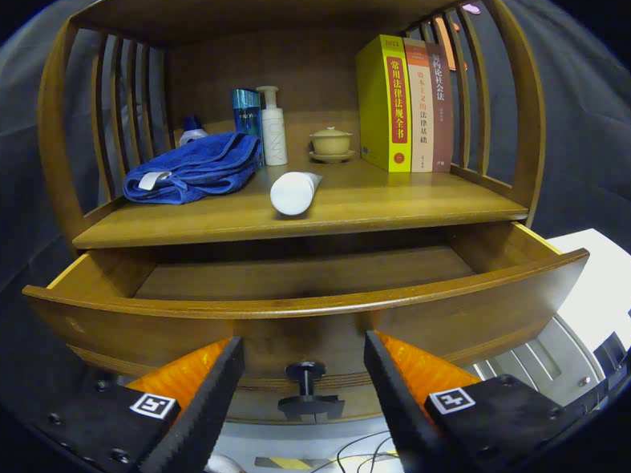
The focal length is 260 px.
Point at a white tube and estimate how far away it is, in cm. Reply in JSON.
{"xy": [293, 192], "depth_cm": 22.3}
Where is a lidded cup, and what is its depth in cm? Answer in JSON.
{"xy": [330, 141], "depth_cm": 43.5}
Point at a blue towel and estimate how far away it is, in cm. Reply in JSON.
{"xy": [192, 167], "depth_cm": 30.1}
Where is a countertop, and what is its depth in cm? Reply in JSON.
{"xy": [409, 205], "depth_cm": 24.7}
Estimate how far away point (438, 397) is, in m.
0.066
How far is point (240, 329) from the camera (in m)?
0.140
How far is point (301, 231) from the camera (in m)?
0.227
